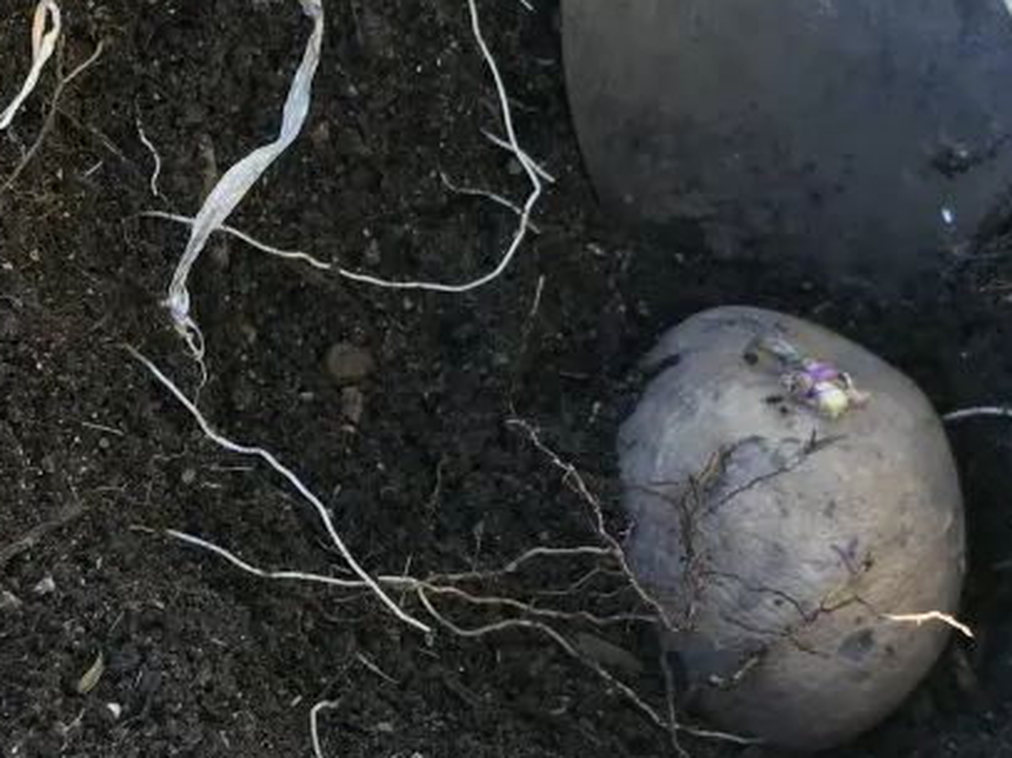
the sprouting potato real width (centimeters) = 4.9
depth reading for the sprouting potato (centimeters) = 33.7
